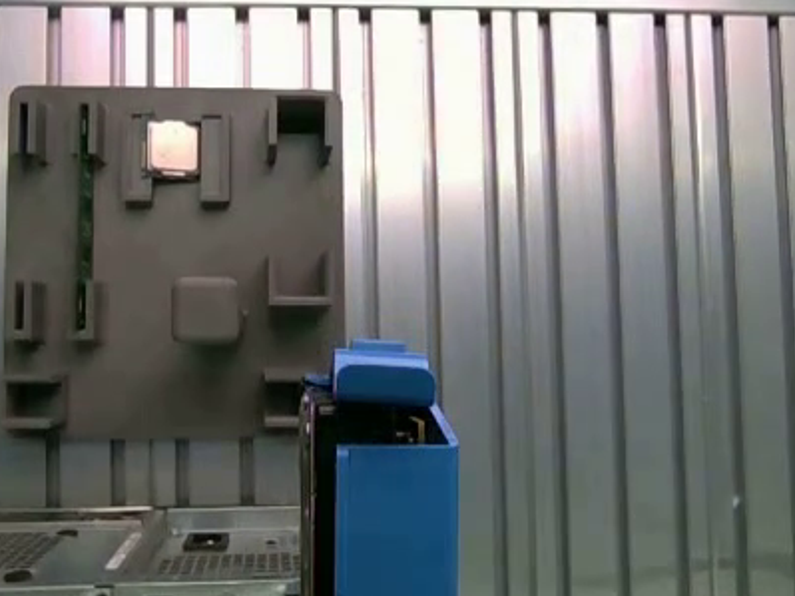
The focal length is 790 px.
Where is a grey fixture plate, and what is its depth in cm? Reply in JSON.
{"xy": [178, 212], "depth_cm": 48.6}
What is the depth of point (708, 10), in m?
0.53
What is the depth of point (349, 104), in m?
0.51
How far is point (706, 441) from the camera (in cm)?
50.8
